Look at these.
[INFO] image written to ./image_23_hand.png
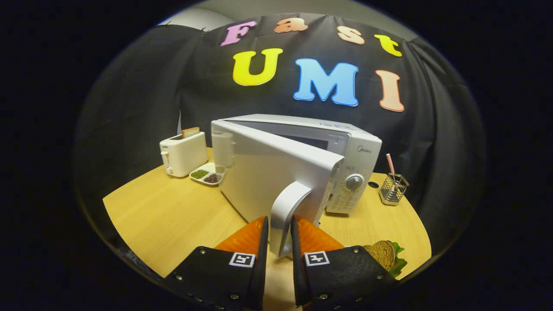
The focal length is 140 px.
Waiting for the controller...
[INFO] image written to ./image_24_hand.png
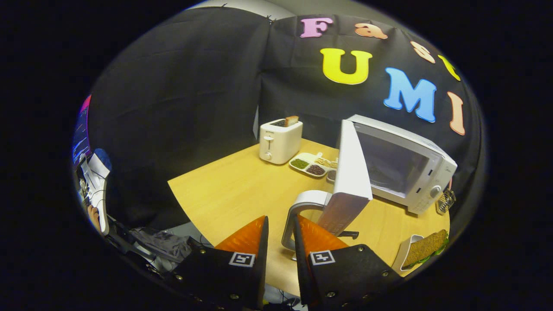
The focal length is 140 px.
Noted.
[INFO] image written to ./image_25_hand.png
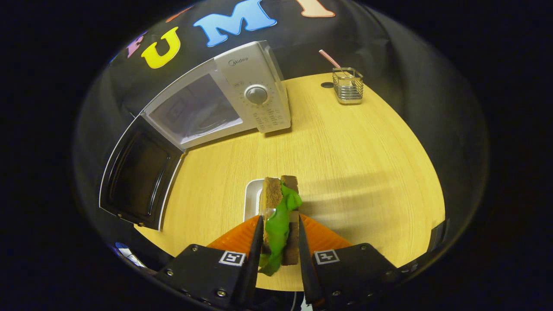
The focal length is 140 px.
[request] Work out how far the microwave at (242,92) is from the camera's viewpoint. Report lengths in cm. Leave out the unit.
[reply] 23.5
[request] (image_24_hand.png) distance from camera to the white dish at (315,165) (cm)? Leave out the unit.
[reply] 58.6
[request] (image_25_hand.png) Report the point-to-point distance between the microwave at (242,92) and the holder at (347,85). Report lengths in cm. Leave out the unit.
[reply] 32.9
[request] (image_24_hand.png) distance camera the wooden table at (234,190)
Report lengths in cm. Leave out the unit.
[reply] 43.7
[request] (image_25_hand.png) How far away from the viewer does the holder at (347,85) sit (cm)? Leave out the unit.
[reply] 34.7
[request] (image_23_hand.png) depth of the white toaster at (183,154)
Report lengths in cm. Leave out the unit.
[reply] 47.5
